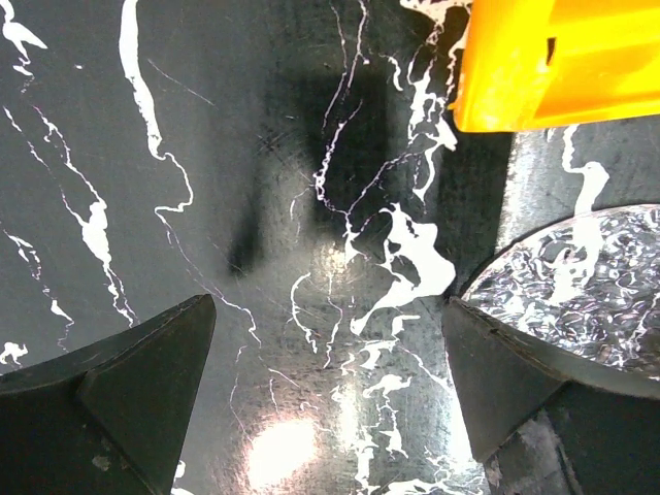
[request] Measure how far the yellow bin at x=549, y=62 is from the gripper's fingertips.
A. 5.1 centimetres
B. 1.2 centimetres
C. 2.5 centimetres
D. 10.3 centimetres
[reply] D
